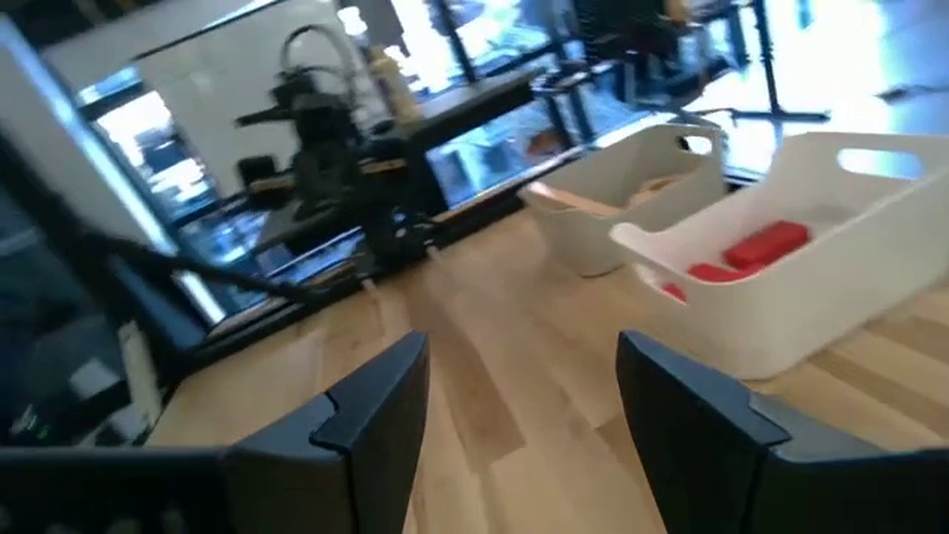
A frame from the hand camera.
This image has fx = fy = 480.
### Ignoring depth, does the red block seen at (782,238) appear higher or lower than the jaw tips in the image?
Higher.

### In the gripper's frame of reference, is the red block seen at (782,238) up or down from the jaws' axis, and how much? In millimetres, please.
Down: 61 mm.

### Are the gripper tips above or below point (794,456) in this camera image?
Above.

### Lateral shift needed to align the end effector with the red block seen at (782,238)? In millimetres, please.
Right: 238 mm.

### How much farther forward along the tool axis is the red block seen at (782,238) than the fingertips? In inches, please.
11.4 in.

